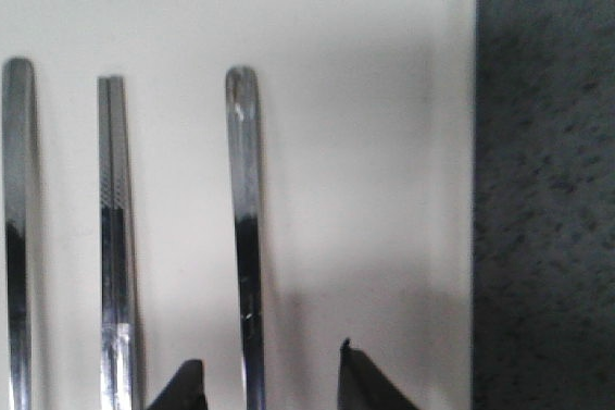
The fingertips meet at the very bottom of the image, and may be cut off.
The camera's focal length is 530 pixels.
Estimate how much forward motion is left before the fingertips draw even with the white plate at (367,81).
0.070 metres
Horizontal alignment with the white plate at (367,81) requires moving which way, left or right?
right
